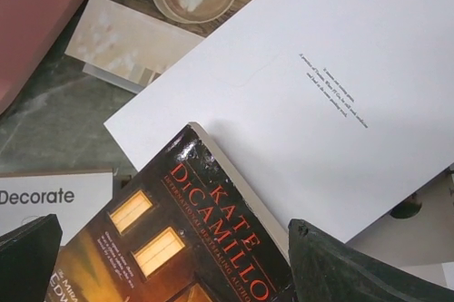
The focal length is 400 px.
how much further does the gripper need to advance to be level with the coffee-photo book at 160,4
Around 25.4 centimeters.
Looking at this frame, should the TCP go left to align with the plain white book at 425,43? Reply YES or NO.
NO.
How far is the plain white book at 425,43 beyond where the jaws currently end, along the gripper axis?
Around 15.3 centimeters.
